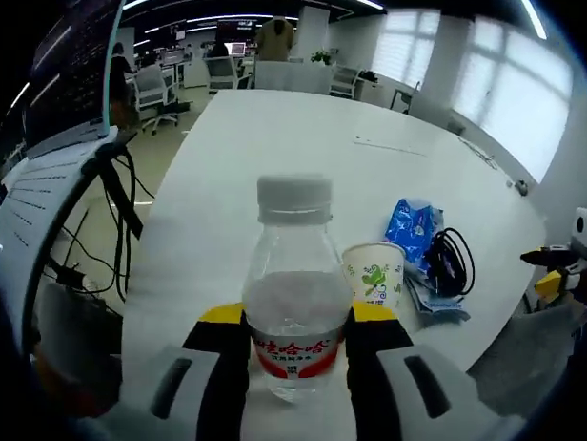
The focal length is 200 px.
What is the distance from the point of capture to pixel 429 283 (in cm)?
20.7

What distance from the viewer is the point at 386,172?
42.7cm

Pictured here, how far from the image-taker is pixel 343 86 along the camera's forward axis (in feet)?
9.143

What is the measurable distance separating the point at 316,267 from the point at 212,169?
331mm

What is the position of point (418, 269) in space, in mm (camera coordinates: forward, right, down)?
(209, 155, 62)

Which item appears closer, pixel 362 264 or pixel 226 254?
pixel 362 264

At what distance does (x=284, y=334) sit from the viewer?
0.077 m

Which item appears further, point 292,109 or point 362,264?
point 292,109

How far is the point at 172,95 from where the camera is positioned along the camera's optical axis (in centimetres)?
202.8

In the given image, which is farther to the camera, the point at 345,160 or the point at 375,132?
the point at 375,132

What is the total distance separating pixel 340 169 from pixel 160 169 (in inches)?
72.30

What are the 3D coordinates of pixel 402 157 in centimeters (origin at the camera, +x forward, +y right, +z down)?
(51.0, 32.1, -18.3)

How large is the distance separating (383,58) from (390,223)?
4616 mm

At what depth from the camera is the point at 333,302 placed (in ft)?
0.260

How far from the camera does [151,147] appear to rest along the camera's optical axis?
1822 mm

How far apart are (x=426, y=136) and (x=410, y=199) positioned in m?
0.690

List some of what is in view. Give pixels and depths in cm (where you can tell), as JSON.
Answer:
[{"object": "coiled black cable", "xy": [452, 259]}, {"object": "clear water bottle", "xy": [294, 289]}, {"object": "tilted paper cup", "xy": [374, 275], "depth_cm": 17.6}, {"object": "white table", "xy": [302, 151], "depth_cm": 42.9}]

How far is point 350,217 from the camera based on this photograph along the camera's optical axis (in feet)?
1.007
